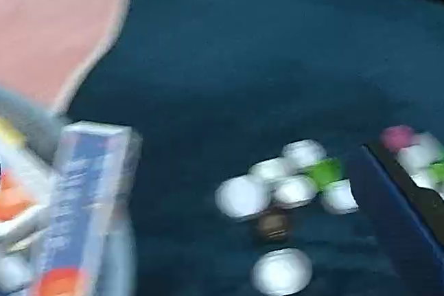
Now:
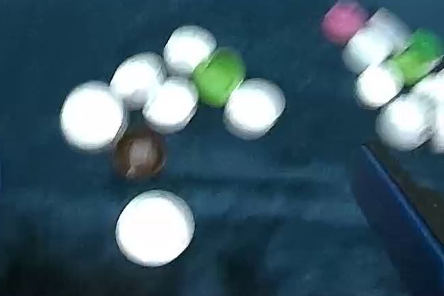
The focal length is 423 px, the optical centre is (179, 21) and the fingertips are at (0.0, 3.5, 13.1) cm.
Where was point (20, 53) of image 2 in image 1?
[178, 143]
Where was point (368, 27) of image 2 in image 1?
[413, 143]
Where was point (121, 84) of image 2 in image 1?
[257, 175]
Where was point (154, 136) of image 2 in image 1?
[283, 212]
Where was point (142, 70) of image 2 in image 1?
[273, 166]
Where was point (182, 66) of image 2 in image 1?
[300, 166]
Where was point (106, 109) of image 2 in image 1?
[250, 193]
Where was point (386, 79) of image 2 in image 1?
[425, 179]
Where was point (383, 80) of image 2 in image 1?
[423, 180]
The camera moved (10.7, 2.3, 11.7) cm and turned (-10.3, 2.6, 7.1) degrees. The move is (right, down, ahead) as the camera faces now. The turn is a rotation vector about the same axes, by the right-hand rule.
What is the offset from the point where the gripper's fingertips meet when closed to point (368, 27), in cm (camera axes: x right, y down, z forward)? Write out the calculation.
In image 1: (413, 143)
Lens distortion: too large to triangulate
Depth by eye ≈ 32.7 cm
Right of the camera ≈ 15.7 cm
Down from the camera ≈ 0.4 cm
Offset = (right, down, depth) - fingertips = (15.7, 0.4, 32.7) - (0.0, 3.5, 13.1) = (15.7, -3.1, 19.6) cm
If I closed now, would that point be between the fingertips? no
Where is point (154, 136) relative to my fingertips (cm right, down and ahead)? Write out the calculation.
In image 1: (283, 212)
Lens distortion: too large to triangulate
Depth by eye ≈ 24.8 cm
Right of the camera ≈ -1.5 cm
Down from the camera ≈ 6.9 cm
Offset = (right, down, depth) - fingertips = (-1.5, 6.9, 24.8) - (0.0, 3.5, 13.1) = (-1.5, 3.4, 11.7) cm
If I closed now, would that point be between the fingertips? no
